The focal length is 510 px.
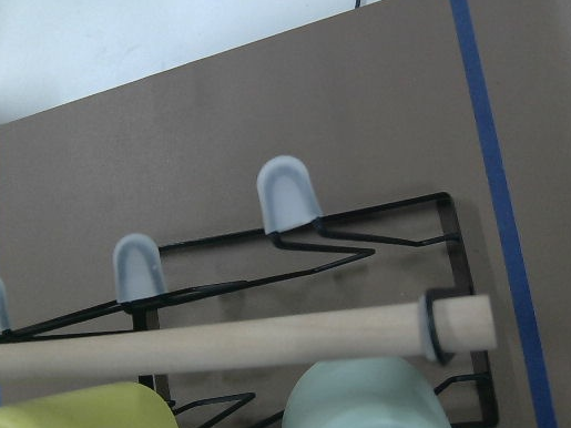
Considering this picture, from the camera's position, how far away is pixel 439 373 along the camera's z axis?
0.974 ft

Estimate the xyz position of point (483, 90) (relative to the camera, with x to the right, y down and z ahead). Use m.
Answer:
(0.120, -0.075, 0.308)

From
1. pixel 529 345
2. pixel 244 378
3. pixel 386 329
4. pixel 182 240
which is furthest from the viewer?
pixel 182 240

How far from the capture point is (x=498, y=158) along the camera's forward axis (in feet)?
0.984

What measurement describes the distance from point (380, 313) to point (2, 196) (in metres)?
0.409

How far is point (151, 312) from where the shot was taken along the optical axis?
0.376 metres

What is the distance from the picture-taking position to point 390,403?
6.32 inches

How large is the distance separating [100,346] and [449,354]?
0.111 meters

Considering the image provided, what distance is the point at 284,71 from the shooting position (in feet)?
1.183

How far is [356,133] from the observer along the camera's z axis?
1.099ft

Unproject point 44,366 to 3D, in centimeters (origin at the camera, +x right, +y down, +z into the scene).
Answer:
(-8.2, 5.2, 17.9)

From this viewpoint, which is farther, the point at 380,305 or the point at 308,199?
the point at 380,305

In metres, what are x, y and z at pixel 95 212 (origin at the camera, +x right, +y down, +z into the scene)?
(-0.147, -0.001, 0.409)

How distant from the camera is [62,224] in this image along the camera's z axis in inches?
16.55

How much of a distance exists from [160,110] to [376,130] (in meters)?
0.169

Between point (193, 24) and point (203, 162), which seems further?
point (193, 24)

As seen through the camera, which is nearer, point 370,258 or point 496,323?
point 496,323

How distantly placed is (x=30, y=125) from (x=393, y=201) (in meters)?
0.316

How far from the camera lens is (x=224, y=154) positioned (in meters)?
0.371

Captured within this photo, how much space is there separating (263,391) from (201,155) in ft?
0.560

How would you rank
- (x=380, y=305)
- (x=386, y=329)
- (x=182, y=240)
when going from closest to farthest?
(x=386, y=329)
(x=380, y=305)
(x=182, y=240)

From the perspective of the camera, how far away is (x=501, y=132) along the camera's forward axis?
0.301 meters

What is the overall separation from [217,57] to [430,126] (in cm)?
16.6
